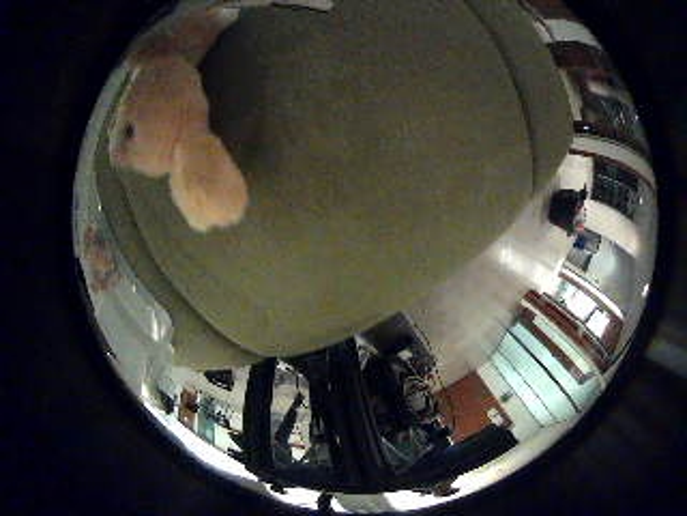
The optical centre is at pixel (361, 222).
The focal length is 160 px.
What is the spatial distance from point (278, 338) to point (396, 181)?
233 millimetres

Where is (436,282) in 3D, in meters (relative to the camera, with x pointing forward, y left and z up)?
(0.188, -0.095, -0.080)

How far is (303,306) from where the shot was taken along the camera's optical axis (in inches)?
5.94

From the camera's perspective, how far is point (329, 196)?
0.122 metres

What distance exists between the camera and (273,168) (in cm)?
10.5

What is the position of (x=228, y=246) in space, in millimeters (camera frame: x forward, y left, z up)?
(114, 119, -23)

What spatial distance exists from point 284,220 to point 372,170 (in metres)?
0.079

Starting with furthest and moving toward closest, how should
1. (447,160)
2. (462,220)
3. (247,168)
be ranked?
(462,220), (447,160), (247,168)

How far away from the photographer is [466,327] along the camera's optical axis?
122.1 centimetres

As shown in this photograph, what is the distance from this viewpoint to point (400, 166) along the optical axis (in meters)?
0.127

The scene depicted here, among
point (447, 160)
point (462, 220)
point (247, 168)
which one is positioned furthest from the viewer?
point (462, 220)

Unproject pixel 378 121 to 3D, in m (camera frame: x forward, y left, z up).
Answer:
(0.111, -0.012, 0.076)

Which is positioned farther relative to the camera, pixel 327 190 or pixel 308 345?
pixel 308 345

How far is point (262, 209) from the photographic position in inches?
4.43

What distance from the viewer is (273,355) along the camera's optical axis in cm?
18.0

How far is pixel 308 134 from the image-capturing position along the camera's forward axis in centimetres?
10.3

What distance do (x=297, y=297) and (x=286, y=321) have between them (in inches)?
1.75

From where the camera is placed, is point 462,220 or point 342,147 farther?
point 462,220

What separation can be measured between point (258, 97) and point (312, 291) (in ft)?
0.560

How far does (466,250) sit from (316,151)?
7.94 inches

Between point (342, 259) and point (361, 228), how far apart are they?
0.108 feet

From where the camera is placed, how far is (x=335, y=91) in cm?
9.6
